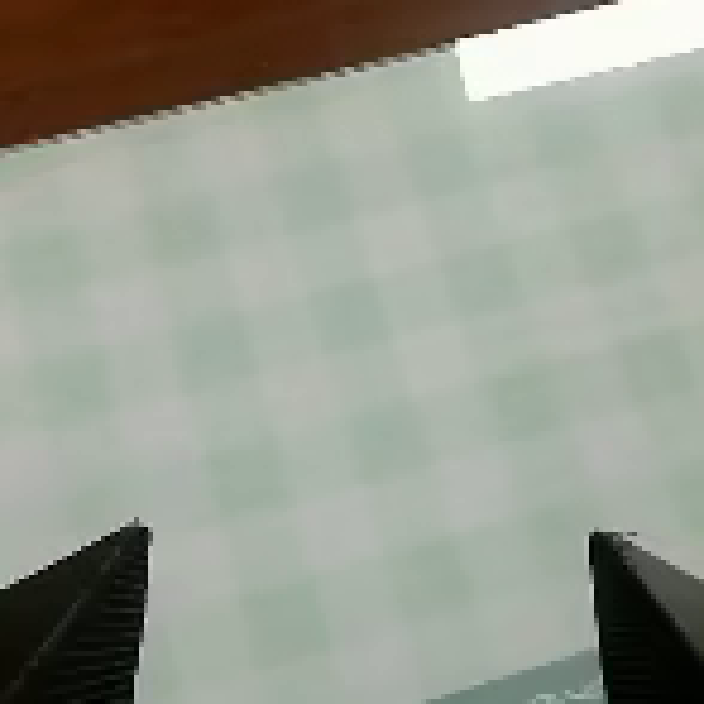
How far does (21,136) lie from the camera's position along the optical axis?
677 millimetres

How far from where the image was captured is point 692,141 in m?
0.680

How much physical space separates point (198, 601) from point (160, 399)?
0.360 feet

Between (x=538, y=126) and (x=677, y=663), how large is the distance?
0.616m

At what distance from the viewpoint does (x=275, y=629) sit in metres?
0.571

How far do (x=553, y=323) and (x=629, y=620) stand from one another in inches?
21.13

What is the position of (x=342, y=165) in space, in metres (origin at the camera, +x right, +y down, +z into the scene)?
(-0.005, -0.108, 0.670)

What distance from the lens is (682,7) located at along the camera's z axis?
0.716m

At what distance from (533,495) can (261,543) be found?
144 millimetres

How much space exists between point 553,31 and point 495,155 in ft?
0.317

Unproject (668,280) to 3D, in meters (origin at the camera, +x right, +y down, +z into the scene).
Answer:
(0.178, -0.041, 0.646)

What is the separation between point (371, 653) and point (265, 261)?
223 mm

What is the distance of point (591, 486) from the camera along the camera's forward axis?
0.600 m

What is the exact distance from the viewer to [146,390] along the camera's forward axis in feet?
2.021

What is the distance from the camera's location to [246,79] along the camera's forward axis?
69.3cm

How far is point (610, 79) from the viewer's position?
0.695 meters

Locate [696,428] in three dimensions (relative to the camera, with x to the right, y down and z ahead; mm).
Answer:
(185, 41, 613)

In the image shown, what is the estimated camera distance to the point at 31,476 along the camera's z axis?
0.598 m
